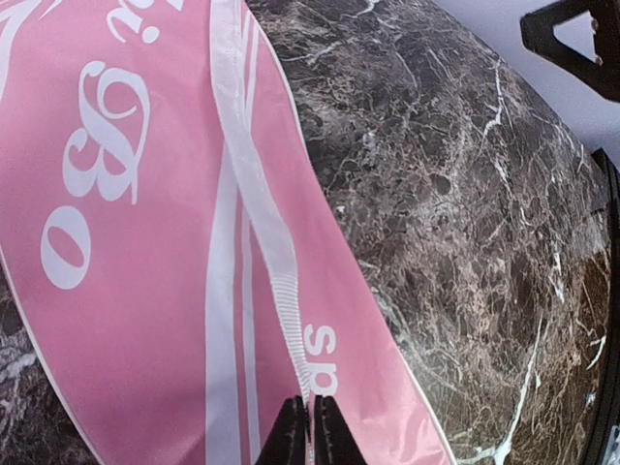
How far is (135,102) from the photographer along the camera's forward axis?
0.431 feet

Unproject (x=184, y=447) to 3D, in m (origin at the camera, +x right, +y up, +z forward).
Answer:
(-0.043, -0.079, 0.101)

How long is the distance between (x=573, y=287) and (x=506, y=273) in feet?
0.329

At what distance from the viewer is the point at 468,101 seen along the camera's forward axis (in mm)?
254

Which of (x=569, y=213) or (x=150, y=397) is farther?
(x=569, y=213)

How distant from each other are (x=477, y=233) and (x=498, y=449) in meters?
0.139

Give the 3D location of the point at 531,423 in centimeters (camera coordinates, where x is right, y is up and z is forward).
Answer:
(15.2, -12.6, 15.9)

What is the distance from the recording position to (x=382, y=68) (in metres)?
0.231

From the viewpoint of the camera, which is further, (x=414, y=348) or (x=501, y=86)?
(x=501, y=86)

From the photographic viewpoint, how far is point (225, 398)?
0.361 feet

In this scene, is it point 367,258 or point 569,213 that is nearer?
point 367,258

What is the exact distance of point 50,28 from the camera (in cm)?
13.2

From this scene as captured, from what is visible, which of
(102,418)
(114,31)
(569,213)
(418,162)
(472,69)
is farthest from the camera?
(472,69)

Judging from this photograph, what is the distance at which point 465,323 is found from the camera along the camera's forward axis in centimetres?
17.0

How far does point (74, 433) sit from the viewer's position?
9.7cm

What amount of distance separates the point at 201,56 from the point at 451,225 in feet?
0.576

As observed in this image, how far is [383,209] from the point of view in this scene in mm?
179

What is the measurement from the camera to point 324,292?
0.411ft

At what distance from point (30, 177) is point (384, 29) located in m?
0.293

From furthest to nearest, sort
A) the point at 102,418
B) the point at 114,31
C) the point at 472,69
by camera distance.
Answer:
the point at 472,69
the point at 114,31
the point at 102,418

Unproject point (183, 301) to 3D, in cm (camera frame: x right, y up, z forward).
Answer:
(-4.4, -2.6, 11.8)

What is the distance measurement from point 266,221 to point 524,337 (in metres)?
0.185

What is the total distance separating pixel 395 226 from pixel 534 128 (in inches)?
9.96
